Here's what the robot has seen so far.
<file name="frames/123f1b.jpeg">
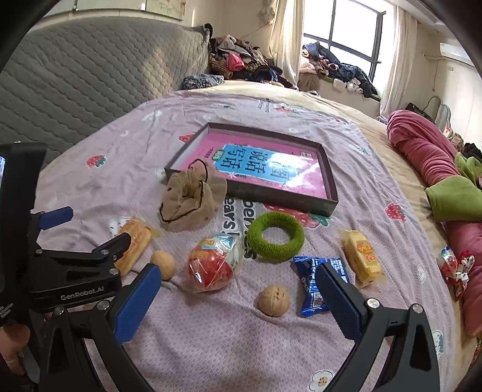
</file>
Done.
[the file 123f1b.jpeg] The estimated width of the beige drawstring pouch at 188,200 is 87 mm.
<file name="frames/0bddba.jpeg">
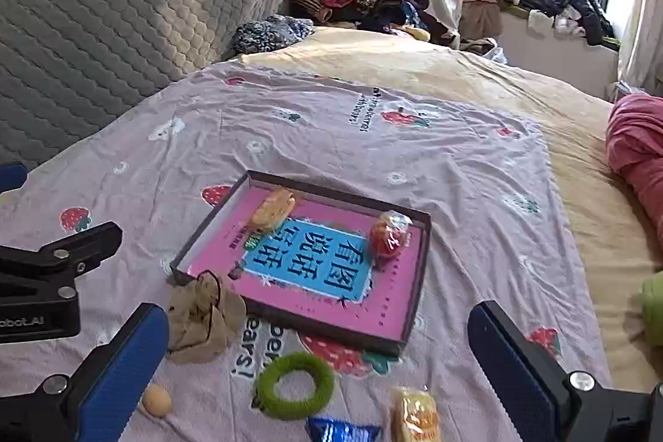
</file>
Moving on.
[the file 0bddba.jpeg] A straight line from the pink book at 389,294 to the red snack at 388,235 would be 77 mm long.
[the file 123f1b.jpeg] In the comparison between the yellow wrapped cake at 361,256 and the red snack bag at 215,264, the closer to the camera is the red snack bag.
